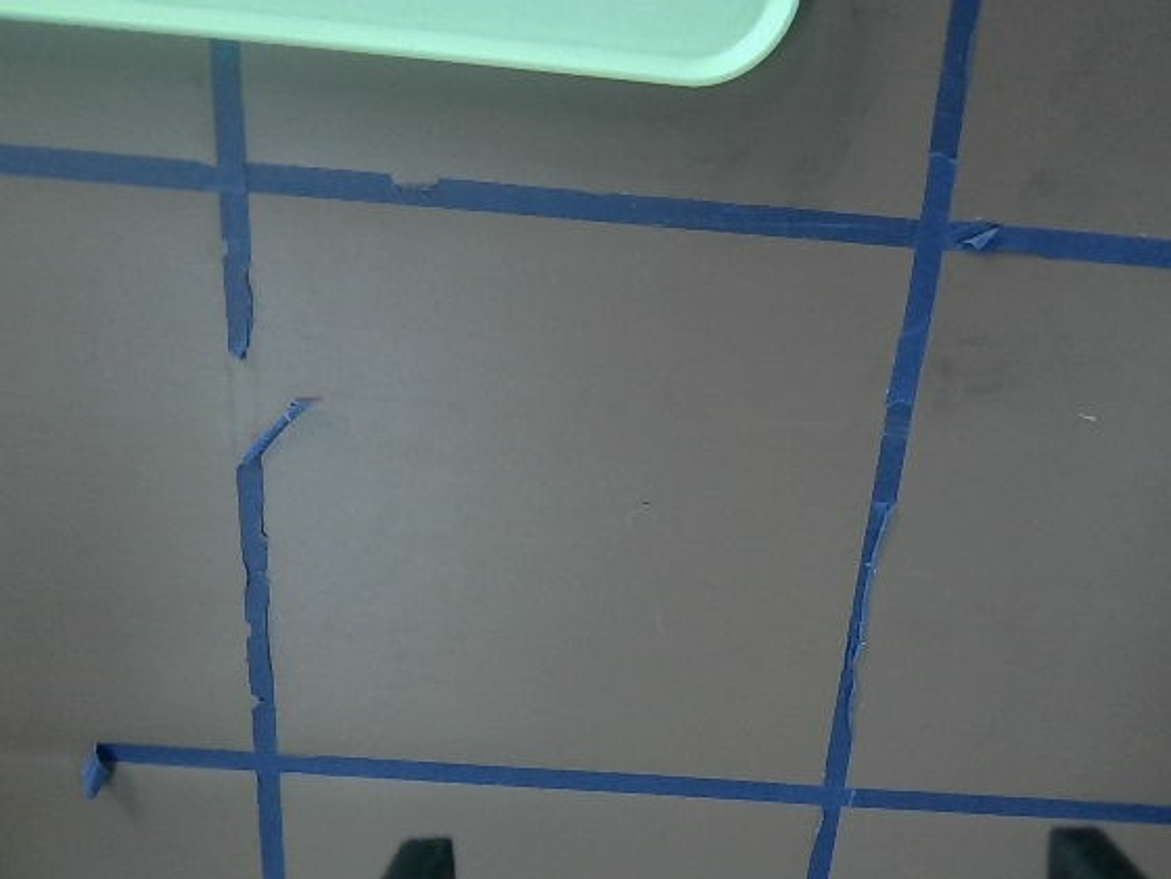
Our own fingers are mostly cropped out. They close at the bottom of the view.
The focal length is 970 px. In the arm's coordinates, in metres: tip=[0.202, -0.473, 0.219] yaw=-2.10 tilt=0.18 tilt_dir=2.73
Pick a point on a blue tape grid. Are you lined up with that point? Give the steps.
Blue tape grid: pixel (235, 176)
Going straight down, the gripper lands at: (694, 493)
Error right in the picture: about -0.157 m
Error up in the picture: about 0.119 m
Picture right, in the arm's axes = (cos(yaw), sin(yaw)) = (cos(-2.10), sin(-2.10)) = (-0.505, -0.863)
Picture up, in the arm's axes = (-sin(yaw), cos(yaw)) = (0.863, -0.505)
Move = error right * picture right + error up * picture up = -0.157 * (-0.505, -0.863) + 0.119 * (0.863, -0.505) = (0.182, 0.075) m
New position = tip + move = (0.202, -0.473) + (0.182, 0.075) = (0.384, -0.398) m
Distance to move = sqrt(0.182^2 + 0.075^2) = 0.197 m
Lined up (within 0.02 m)? 0.197 >= 0.02, so no
